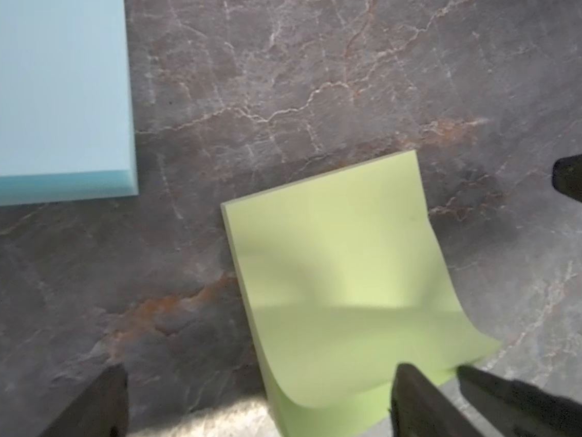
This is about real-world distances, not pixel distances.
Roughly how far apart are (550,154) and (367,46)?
108mm

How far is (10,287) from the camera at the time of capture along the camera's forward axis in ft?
0.31

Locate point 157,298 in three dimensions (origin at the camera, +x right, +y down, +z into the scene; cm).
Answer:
(-4.4, 2.5, 11.2)

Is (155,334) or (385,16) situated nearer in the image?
(155,334)

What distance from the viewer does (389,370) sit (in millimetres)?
134

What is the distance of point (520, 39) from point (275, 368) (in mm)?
179

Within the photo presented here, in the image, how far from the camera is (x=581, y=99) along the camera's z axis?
189 millimetres

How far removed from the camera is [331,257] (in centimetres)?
13.2

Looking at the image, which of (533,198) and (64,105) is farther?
(533,198)

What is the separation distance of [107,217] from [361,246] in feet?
0.30

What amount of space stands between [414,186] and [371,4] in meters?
0.07

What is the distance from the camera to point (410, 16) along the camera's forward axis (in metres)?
0.15

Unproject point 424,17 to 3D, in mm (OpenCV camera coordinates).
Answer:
(57, -82, 151)

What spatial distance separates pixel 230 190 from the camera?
0.394ft

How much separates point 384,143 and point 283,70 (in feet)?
0.16

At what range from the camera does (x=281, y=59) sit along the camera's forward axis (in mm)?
126

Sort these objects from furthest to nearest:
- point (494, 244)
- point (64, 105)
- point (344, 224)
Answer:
1. point (494, 244)
2. point (344, 224)
3. point (64, 105)

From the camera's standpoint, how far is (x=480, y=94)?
0.16m

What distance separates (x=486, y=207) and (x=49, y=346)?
0.18 m

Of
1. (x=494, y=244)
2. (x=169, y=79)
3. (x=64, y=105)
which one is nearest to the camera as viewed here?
(x=64, y=105)

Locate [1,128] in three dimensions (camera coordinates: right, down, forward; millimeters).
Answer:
(-69, -20, 74)

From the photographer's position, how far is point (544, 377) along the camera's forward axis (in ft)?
0.59

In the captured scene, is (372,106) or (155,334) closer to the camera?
(155,334)
